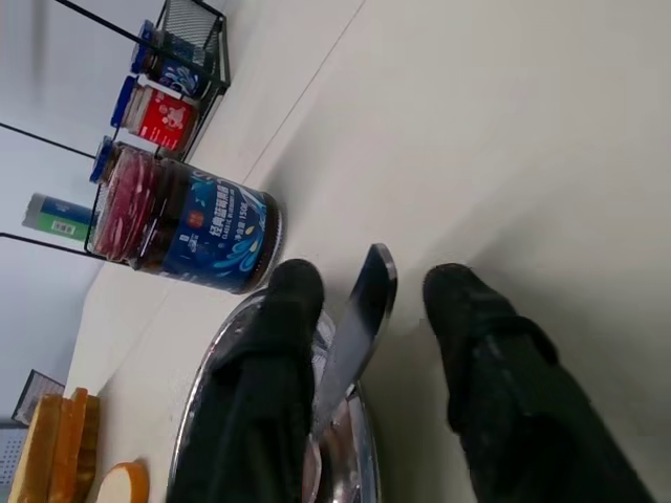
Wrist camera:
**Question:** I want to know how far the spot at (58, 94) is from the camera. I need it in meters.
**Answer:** 0.596 meters.

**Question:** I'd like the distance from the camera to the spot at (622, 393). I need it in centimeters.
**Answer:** 8.3 centimeters.

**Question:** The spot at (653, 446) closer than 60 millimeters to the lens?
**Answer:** No.

